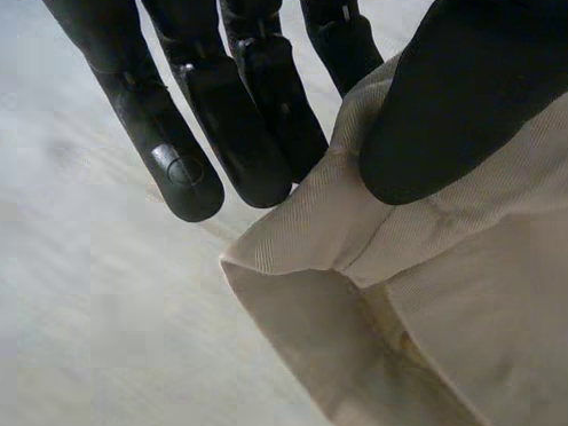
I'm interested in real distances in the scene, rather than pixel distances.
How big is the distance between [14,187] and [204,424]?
0.53m

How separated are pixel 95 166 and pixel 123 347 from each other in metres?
0.32

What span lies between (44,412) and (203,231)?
31.1 centimetres

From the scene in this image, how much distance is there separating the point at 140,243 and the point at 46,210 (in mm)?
189

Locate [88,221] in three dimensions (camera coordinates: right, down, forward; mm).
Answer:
(-309, 13, 732)

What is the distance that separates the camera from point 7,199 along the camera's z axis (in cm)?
78.0

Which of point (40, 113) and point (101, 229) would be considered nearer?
point (101, 229)

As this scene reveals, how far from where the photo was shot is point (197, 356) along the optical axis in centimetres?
59.9

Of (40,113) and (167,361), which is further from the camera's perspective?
(40,113)

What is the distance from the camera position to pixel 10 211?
767 millimetres

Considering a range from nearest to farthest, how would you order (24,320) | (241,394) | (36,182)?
1. (241,394)
2. (24,320)
3. (36,182)

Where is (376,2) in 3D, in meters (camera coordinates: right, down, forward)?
(0.178, -0.406, 0.849)

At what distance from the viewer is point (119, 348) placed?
2.048 ft

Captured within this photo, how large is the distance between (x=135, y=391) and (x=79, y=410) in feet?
0.25

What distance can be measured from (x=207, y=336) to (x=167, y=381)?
0.245 feet

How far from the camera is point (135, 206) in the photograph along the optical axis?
72.8cm

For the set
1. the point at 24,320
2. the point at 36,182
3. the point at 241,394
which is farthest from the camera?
the point at 36,182

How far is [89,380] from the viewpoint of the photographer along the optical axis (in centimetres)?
61.2

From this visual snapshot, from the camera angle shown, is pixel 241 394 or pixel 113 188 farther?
pixel 113 188

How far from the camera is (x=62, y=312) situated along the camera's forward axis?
666 millimetres

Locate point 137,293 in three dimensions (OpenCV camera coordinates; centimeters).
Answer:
(-20.8, 11.5, 65.7)

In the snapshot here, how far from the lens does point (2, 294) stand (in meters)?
0.69

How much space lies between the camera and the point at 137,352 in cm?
61.7
